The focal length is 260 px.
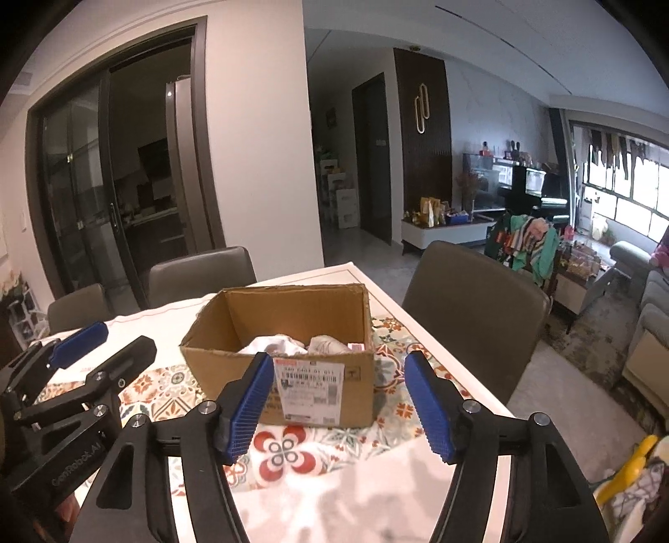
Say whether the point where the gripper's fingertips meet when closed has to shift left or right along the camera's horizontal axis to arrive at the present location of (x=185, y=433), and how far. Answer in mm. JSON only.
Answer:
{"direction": "left", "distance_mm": 50}

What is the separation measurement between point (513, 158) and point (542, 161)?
3.358 feet

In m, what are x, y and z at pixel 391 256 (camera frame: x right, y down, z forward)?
(0.570, -0.340, 2.723)

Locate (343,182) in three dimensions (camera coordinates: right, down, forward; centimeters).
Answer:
(7.4, -158.5, 366.4)

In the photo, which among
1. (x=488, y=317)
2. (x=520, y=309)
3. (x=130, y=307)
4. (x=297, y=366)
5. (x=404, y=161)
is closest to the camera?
(x=297, y=366)

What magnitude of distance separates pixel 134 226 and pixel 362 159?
3213mm

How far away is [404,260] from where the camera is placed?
2.592 meters

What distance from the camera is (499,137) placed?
2.459 meters

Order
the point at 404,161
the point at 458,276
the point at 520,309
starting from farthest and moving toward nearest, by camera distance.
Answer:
the point at 404,161
the point at 458,276
the point at 520,309

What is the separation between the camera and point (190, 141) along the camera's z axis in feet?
3.781

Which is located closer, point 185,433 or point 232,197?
point 185,433

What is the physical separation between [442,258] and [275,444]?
1.651 ft

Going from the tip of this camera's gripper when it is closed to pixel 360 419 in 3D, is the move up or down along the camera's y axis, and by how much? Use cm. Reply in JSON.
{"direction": "down", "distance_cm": 13.3}

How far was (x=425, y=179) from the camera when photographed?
243.9cm

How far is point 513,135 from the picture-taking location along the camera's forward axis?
2502 mm

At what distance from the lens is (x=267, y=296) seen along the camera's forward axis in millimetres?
382

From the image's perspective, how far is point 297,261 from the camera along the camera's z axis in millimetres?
1609

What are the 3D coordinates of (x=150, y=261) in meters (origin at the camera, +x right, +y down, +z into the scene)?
(-2.548, -0.363, 2.824)

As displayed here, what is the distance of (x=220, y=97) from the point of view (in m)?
1.015

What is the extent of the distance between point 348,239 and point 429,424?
3.292 meters

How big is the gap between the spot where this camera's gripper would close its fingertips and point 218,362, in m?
0.195

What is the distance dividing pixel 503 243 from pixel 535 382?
800mm

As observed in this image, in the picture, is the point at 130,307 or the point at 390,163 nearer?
the point at 130,307

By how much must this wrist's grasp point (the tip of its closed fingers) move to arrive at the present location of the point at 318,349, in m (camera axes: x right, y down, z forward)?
(-0.028, 0.046, 0.210)

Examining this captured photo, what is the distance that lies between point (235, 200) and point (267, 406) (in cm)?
130.3

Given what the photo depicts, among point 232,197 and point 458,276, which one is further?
point 232,197

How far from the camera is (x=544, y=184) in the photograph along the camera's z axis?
9.285 ft
